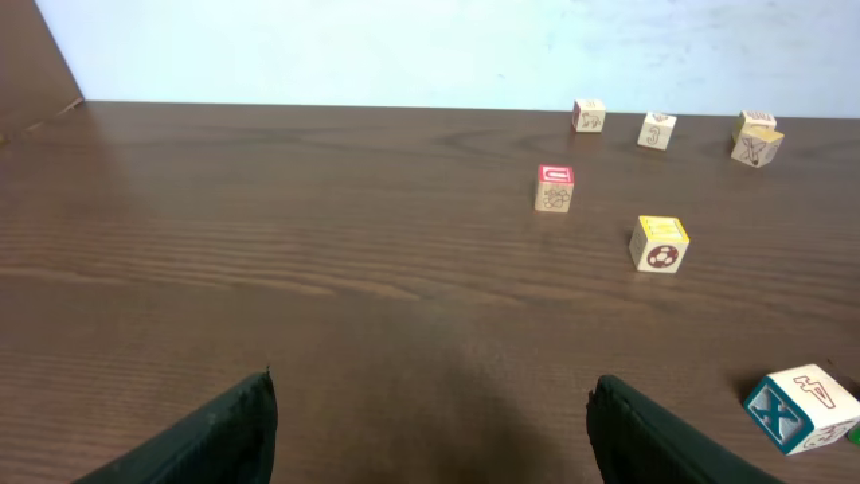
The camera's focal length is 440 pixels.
Q1. With 4.4 centimeters more along my pointing direction, would I still be short of the bird block seen at x=804, y=410?
A1. Yes

Q2. Side offset from my fingertips to the bird block seen at x=804, y=410? Use centimeters. Digits only. Use signs: + is right.
A2. 17.6

Q3. Say whether I should move up or down, in my camera's view, to point at the bird block seen at x=804, y=410.
A3. down

